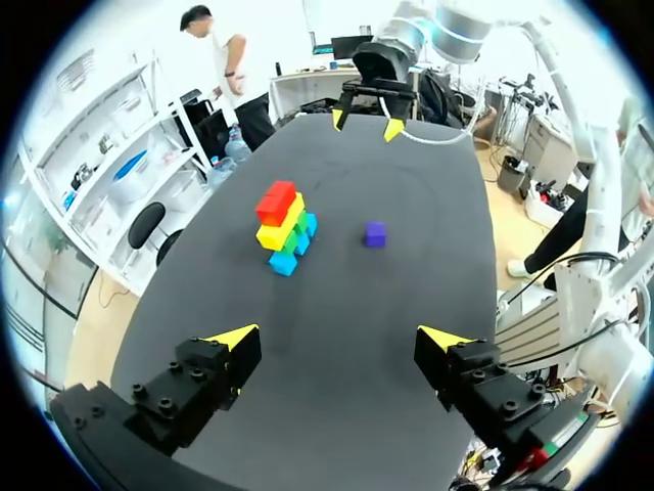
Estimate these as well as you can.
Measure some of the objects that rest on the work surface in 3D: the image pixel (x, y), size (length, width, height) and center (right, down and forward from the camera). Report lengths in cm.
1. purple cube: [375, 235], [3.0, 2.9, 3.0], [7.9, -1.4, 34.6] cm

